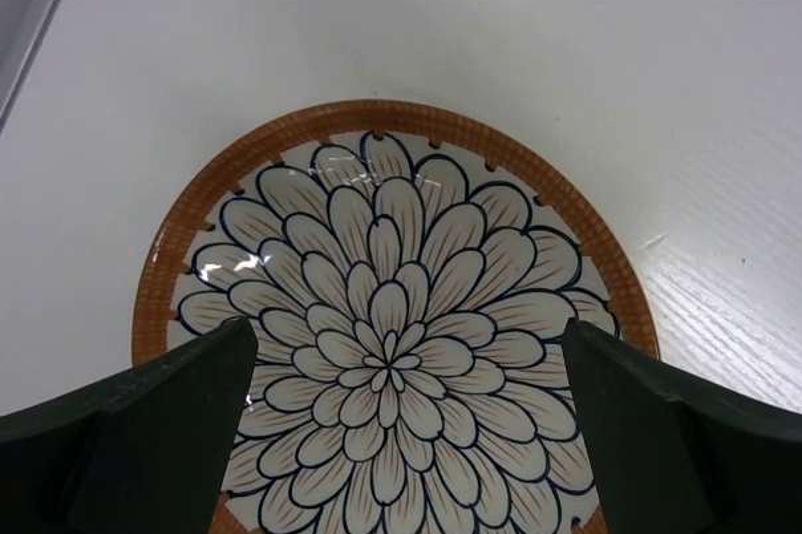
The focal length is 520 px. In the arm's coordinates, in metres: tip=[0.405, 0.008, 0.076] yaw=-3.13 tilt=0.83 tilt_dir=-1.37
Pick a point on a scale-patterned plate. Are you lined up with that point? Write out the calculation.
Scale-patterned plate: pixel (408, 259)
Going straight down, the gripper lands at: (444, 304)
Error right in the image ≈ -0.015 m
Error up in the image ≈ 0.018 m
Image right, in the arm's axes = (cos(yaw), sin(yaw)) = (cos(-3.13), sin(-3.13)) = (-1.000, -0.012)
Image up, in the arm's axes = (-sin(yaw), cos(yaw)) = (0.012, -1.000)
Move = error right × image right + error up × image up = -0.015 × (-1.000, -0.012) + 0.018 × (0.012, -1.000) = (0.015, -0.018) m
Goal = tip + move = (0.405, 0.008) + (0.015, -0.018) = (0.420, -0.010) m
Length of the move = √(0.015² + (-0.018)²) = 0.023 m
Lined up (within 0.02 m)? 0.023 ≥ 0.02, so no
